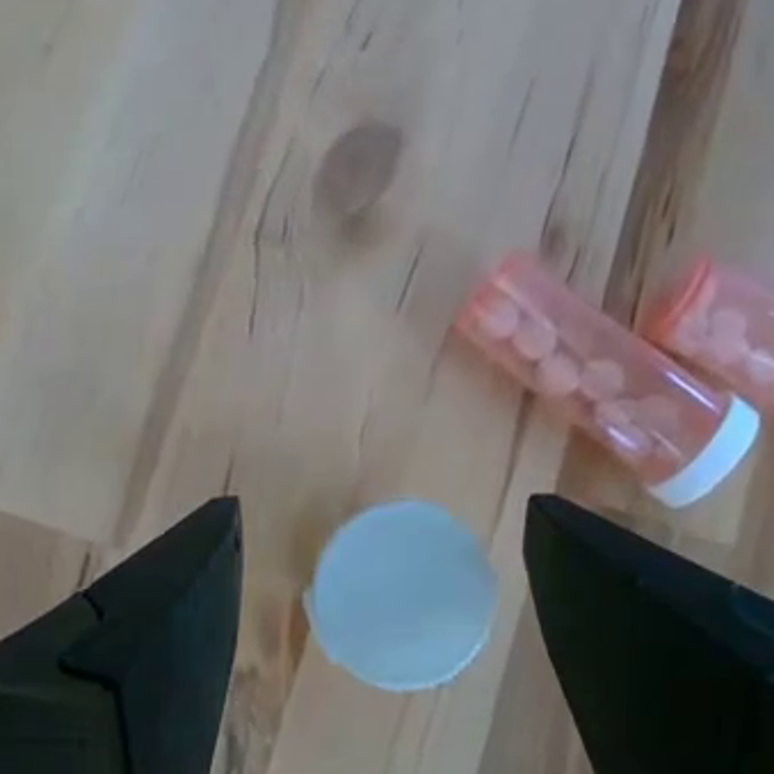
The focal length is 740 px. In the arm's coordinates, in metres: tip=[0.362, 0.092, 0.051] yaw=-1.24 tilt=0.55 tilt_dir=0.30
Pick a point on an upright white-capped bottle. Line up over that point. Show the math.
Upright white-capped bottle: at (405, 592)
Spot straight below the gripper: (395, 523)
Gap right in the image: about 0.001 m
Gap up in the image: about -0.010 m
Image right, in the arm's axes = (cos(yaw), sin(yaw)) = (cos(-1.24), sin(-1.24)) = (0.325, -0.946)
Image up, in the arm's axes = (-sin(yaw), cos(yaw)) = (0.946, 0.325)
Move = gap right * image right + gap up * image up = 0.001 * (0.325, -0.946) + (-0.010) * (0.946, 0.325) = (-0.009, -0.004) m
New position = tip + move = (0.362, 0.092) + (-0.009, -0.004) = (0.353, 0.088) m
Length of the move = sqrt((-0.009)^2 + (-0.004)^2) = 0.010 m
Lined up to begin with (within 0.02 m)? 0.010 < 0.02, so yes
